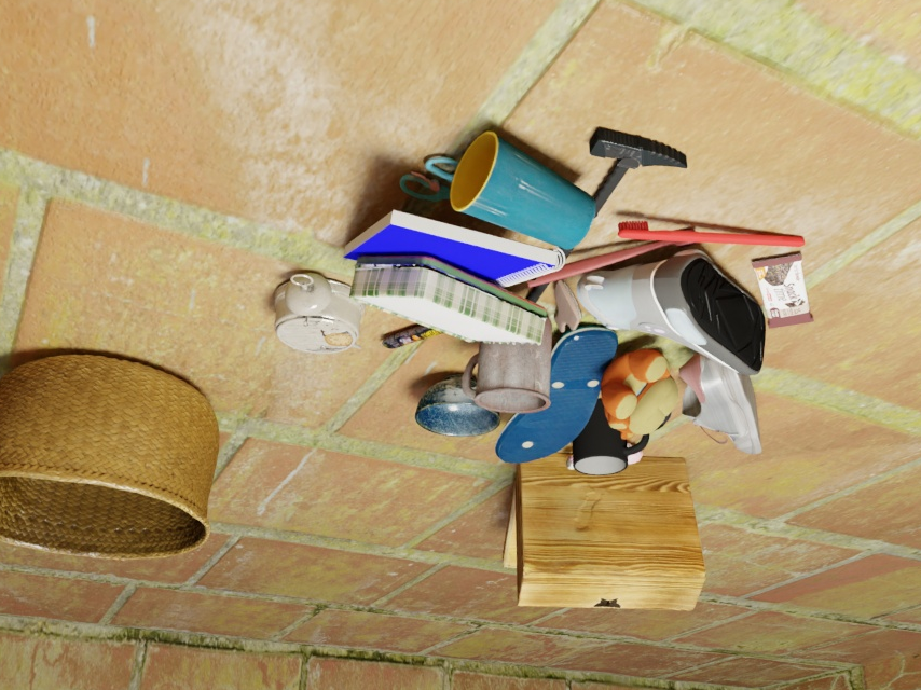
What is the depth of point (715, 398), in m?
1.28
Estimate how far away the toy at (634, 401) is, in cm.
128.3
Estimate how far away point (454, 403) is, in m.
1.31
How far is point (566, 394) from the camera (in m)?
1.29
